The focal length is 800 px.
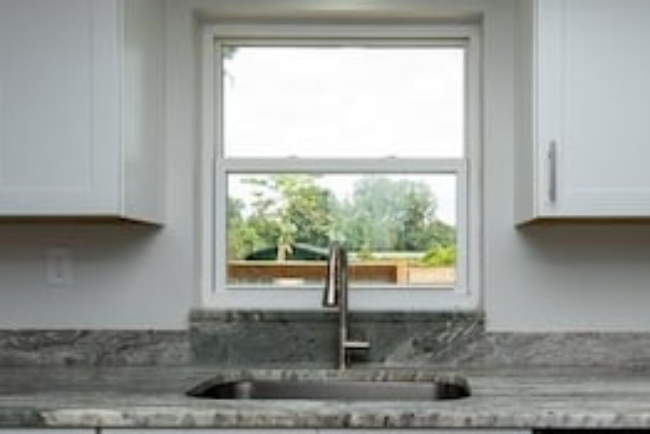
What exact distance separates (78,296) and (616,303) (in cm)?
171

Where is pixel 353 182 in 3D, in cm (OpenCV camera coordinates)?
(10, -11, 266)

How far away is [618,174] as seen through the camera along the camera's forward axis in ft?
6.92

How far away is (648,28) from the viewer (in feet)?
6.96

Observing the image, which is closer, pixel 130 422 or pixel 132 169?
pixel 130 422

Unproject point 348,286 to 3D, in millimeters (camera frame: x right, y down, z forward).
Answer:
(81, 226, 2542)

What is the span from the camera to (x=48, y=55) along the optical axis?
2.27 meters

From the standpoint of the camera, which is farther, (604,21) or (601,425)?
(604,21)

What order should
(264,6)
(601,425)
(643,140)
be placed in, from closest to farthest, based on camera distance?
(601,425) < (643,140) < (264,6)

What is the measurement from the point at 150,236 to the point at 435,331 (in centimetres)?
96

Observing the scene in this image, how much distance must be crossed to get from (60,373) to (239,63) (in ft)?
3.73

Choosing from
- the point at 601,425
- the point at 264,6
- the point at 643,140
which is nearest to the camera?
the point at 601,425

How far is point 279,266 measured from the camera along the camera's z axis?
2667 millimetres

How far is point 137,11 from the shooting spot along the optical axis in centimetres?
241

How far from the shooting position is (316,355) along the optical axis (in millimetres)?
2522

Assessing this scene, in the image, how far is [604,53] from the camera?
7.00ft

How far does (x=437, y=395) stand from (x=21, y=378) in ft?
3.88

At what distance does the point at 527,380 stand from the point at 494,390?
223 mm

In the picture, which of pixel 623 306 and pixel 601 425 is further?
pixel 623 306

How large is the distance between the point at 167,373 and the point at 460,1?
4.84 feet

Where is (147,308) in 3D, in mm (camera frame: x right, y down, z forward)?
(-558, 300, 2604)

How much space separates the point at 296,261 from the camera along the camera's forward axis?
266 centimetres

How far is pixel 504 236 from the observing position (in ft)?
8.23
